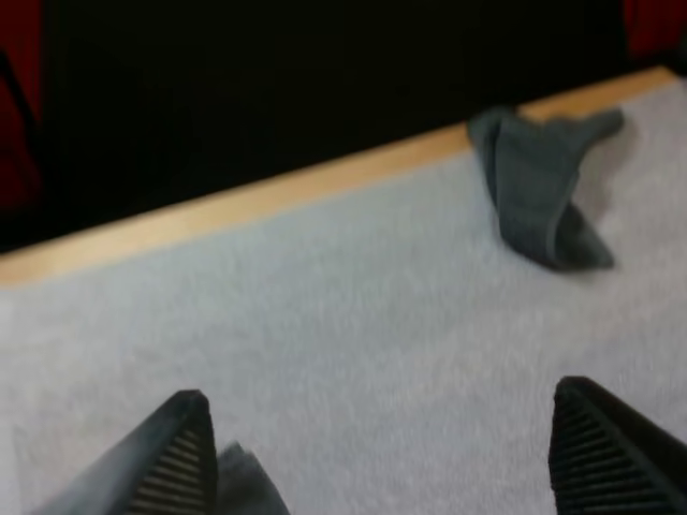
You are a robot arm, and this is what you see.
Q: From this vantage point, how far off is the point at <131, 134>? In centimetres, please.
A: I'd say 124.6 centimetres.
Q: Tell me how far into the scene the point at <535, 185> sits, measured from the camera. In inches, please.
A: Roughly 27.5 inches.
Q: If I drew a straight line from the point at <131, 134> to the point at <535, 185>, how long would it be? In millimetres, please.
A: Just about 840 millimetres.
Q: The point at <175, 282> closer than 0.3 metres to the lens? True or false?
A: false
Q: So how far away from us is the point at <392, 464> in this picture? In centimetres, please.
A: Looks like 51.4 centimetres.
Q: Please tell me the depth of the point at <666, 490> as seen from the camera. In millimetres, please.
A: It's roughly 75 millimetres from the lens.
